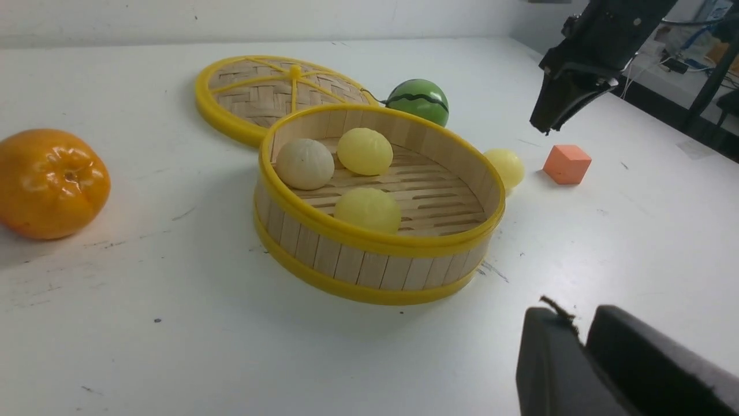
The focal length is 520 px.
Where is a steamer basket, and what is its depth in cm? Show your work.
Location: (409, 267)
Edge pixels: (259, 176), (491, 234)
Apparent size = √((491 − 259)² + (234 − 176)²) = 239 px
Real size ≈ 18.8 cm
Distance from the camera = focal length × real size ÷ apparent size = 520 × 18.8 ÷ 239 = 40.9 cm
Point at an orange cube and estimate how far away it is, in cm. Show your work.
Location: (568, 160)
Edge pixels: (557, 183), (576, 145)
Apparent size = √((576 − 557)² + (183 − 145)²) = 42 px
Real size ≈ 5.1 cm
Distance from the camera = focal length × real size ÷ apparent size = 520 × 5.1 ÷ 42 = 63.1 cm
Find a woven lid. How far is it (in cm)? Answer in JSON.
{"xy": [262, 87], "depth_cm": 57.8}
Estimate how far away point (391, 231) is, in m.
0.404
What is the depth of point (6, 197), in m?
0.343
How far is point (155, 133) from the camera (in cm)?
52.9
